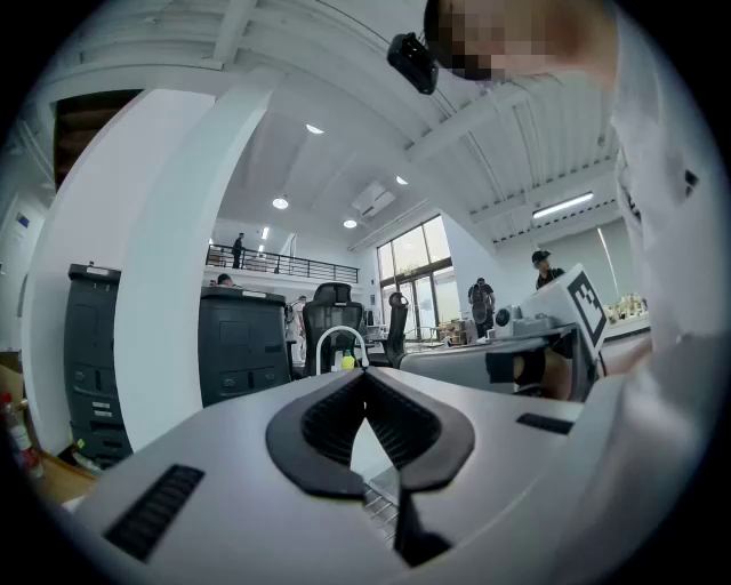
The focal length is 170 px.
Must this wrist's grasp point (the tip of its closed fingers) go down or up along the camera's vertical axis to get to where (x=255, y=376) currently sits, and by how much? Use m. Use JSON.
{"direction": "down", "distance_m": 0.401}

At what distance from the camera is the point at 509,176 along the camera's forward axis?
68.43 inches

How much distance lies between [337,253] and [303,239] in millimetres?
1558

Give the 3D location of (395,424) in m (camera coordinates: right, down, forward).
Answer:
(0.016, 0.070, 0.075)

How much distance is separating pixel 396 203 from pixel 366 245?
7.929 feet

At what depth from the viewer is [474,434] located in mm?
41

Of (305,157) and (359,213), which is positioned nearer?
(305,157)

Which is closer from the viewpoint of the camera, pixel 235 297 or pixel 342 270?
pixel 235 297

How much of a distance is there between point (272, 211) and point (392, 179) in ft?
13.200

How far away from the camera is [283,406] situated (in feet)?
0.207

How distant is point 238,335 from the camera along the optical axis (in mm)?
734

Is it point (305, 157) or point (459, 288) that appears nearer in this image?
point (305, 157)

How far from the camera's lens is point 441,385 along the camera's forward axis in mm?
77

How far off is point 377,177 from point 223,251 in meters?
5.177

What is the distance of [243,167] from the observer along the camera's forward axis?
10.893 feet

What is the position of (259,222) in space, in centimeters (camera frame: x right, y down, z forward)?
(-352.9, -225.8, 504.6)

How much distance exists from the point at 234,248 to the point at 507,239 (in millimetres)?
7980

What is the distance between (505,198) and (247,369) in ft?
12.694

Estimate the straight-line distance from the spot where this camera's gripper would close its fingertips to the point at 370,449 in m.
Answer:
0.306

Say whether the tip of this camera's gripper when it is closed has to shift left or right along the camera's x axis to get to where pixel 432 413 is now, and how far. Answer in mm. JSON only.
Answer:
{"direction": "right", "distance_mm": 18}

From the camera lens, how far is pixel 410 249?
624.5cm

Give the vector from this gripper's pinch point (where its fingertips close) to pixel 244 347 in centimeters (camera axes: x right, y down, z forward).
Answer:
(-61.8, 24.5, 63.8)

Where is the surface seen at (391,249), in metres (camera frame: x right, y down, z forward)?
(1.070, -1.632, 6.902)

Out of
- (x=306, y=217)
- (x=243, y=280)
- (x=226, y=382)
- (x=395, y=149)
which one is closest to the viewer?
(x=226, y=382)

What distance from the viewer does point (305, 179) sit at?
13.634ft

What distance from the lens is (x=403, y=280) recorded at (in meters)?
6.438

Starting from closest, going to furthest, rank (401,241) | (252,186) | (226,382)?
(226,382), (252,186), (401,241)
